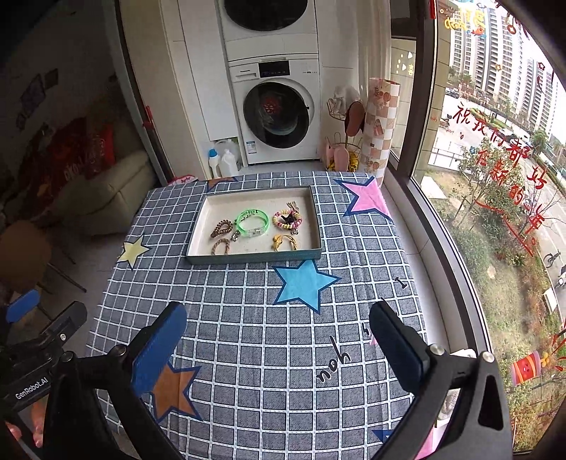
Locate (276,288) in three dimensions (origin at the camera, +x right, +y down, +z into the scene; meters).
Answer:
(-0.001, 0.092, 0.415)

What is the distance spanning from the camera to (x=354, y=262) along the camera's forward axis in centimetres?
43.1

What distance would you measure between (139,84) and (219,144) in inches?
32.15

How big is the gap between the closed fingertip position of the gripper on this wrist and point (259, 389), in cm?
26.6

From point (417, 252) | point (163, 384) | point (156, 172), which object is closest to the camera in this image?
point (163, 384)

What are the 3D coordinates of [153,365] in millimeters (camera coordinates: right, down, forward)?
(-53, 53, 71)

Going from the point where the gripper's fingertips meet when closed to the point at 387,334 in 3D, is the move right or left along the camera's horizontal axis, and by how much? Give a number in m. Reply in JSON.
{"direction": "right", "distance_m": 0.050}

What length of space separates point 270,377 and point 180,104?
1354mm

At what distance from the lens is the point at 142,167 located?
4.014 feet

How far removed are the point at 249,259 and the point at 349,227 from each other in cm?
24.3

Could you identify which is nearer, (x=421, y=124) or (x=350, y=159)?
(x=421, y=124)

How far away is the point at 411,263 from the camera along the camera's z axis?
3.430ft

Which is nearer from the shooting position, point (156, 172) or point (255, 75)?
point (255, 75)

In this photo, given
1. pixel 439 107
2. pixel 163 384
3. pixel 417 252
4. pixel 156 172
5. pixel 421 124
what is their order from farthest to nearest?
pixel 156 172, pixel 417 252, pixel 421 124, pixel 439 107, pixel 163 384

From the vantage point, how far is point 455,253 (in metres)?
0.805

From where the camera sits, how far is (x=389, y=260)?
42.4 centimetres

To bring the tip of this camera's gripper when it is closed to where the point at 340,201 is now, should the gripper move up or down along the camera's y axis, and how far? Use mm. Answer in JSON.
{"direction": "up", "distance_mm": 141}

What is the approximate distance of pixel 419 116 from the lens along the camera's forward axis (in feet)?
2.810

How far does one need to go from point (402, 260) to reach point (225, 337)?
39.6 cm

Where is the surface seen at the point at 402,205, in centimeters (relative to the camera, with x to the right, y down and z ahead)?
(81.7, -23.9, 124.3)

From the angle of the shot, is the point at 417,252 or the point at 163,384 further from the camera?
the point at 417,252

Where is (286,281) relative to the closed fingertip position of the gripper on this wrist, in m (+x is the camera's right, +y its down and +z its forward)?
(0.018, 0.041, 0.294)

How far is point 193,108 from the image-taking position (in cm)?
116.9

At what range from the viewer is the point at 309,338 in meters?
0.346

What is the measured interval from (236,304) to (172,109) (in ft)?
3.997

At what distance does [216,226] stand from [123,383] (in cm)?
50.3

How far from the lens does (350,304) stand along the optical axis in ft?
1.239
